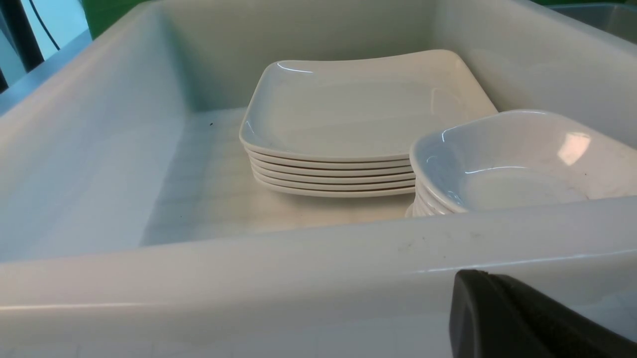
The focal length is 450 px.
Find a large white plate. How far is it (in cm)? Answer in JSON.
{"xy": [339, 111], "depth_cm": 46.7}
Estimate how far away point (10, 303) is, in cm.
13.5
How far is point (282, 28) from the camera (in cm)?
56.4
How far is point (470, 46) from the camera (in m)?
0.495
